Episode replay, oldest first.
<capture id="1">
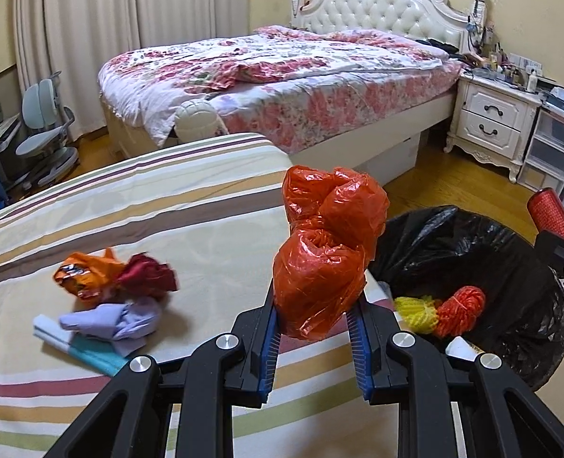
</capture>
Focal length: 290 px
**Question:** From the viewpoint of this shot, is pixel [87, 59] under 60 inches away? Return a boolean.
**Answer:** False

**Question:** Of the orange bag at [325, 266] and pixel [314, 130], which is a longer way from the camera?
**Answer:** From the camera's viewpoint, the farther of the orange bag at [325, 266] and pixel [314, 130] is pixel [314, 130].

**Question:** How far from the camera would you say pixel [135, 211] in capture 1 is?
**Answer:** Relative to the camera, pixel [135, 211] in capture 1 sits at a depth of 10.6 inches.

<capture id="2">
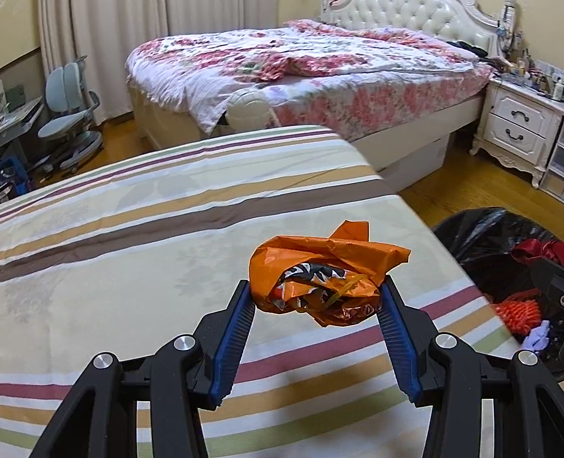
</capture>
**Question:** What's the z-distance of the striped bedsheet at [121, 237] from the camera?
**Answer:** The picture puts the striped bedsheet at [121, 237] at a depth of 9.6 inches.

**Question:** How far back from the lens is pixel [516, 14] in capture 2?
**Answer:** The picture puts pixel [516, 14] in capture 2 at a depth of 41.5 inches.

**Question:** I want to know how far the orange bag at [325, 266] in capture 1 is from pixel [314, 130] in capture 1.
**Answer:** A string stretched from the orange bag at [325, 266] in capture 1 to pixel [314, 130] in capture 1 would measure 31.0 inches.

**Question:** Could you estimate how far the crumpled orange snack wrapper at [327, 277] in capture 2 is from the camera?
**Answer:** Seen from the camera, the crumpled orange snack wrapper at [327, 277] in capture 2 lies at a depth of 4.0 inches.

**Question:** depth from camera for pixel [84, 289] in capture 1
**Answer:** The depth of pixel [84, 289] in capture 1 is 6.1 inches.

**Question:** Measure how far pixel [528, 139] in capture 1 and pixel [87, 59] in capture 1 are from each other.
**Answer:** distance from pixel [528, 139] in capture 1 to pixel [87, 59] in capture 1 is roughly 133.7 inches

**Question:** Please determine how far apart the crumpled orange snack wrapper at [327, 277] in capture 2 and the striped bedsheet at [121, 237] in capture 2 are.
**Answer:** Straight-line distance, the crumpled orange snack wrapper at [327, 277] in capture 2 to the striped bedsheet at [121, 237] in capture 2: 8.6 inches.

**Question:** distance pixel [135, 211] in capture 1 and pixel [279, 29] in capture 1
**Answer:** Taking depth into account, pixel [135, 211] in capture 1 and pixel [279, 29] in capture 1 are 96.1 inches apart.

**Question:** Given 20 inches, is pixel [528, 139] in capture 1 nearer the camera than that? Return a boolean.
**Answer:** False

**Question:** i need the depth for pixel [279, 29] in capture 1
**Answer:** The range from the camera to pixel [279, 29] in capture 1 is 80.5 inches.

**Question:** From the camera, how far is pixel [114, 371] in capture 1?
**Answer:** Looking through the camera, pixel [114, 371] in capture 1 is about 5.6 inches away.

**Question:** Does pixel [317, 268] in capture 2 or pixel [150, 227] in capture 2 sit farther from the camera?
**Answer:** For pixel [317, 268] in capture 2 versus pixel [150, 227] in capture 2, the deeper object is pixel [150, 227] in capture 2.

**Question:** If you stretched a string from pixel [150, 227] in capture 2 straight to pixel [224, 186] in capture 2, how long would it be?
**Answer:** The distance of pixel [150, 227] in capture 2 from pixel [224, 186] in capture 2 is about 3.4 inches.

